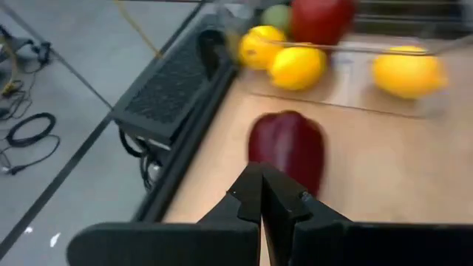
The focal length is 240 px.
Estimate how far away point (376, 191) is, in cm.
21.6
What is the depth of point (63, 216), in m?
1.18
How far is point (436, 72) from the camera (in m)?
0.23
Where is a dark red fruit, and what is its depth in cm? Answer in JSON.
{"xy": [287, 148], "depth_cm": 18.5}
